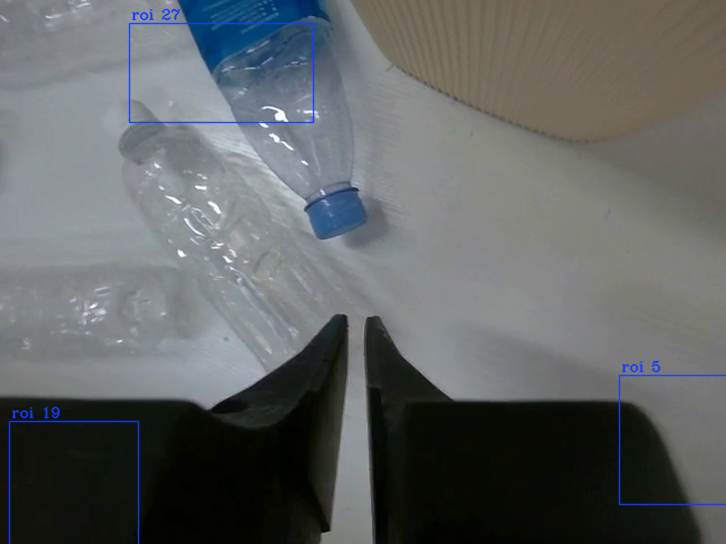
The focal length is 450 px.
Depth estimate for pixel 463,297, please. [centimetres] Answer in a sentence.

The distance from the camera to pixel 463,297 is 27.8 cm.

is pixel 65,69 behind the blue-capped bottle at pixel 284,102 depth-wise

Yes

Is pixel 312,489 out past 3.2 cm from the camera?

Yes

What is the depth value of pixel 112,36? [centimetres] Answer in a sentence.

Pixel 112,36 has a depth from the camera of 31.5 cm.

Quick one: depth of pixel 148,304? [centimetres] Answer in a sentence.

From the viewpoint of this photo, pixel 148,304 is 31.9 cm away.

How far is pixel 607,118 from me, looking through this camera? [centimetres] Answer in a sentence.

The z-distance from the camera to pixel 607,118 is 21.2 cm.

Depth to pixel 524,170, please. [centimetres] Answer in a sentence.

From the lens, pixel 524,170 is about 26.8 cm away.

